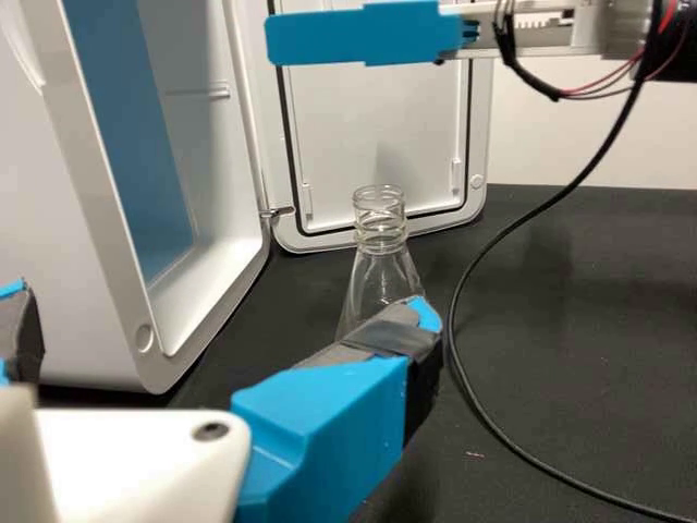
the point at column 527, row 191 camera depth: 68 cm
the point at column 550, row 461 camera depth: 28 cm
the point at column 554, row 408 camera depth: 31 cm
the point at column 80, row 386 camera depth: 34 cm
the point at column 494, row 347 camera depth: 38 cm
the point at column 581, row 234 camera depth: 54 cm
